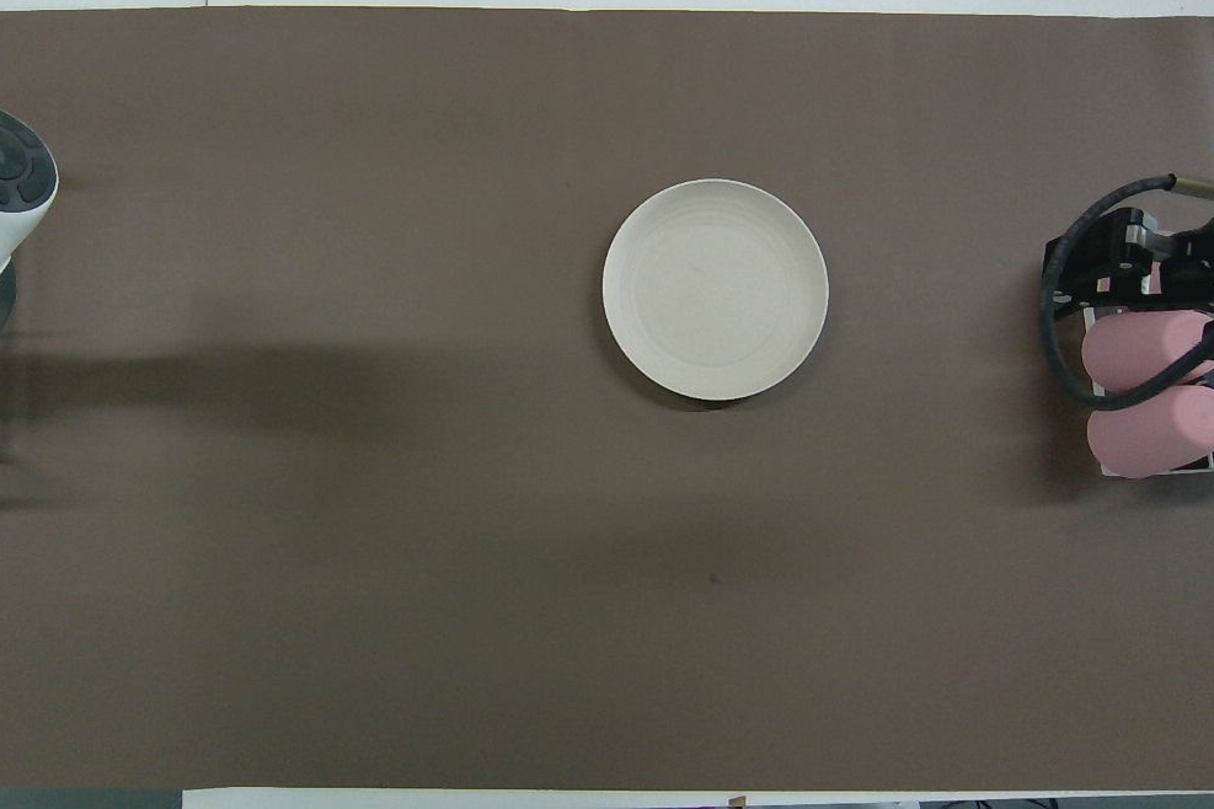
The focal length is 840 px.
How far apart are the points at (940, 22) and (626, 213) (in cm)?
39.5
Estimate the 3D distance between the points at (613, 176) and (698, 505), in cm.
35.1
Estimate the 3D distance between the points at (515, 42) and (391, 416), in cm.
41.5
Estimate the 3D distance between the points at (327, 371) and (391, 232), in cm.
15.9
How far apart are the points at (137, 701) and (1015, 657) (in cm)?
85.3
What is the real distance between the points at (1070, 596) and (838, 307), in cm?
36.5
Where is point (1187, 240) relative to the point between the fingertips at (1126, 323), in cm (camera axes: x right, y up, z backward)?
-3.8, 3.3, 9.7
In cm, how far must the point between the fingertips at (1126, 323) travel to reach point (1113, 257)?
12.0
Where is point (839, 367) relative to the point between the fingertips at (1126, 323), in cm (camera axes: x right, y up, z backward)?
-3.7, -2.5, -37.7
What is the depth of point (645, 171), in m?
0.883
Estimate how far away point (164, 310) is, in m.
0.860
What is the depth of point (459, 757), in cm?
81.5
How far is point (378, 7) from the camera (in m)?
0.899
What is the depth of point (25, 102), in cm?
88.7
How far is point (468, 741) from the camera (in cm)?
81.5
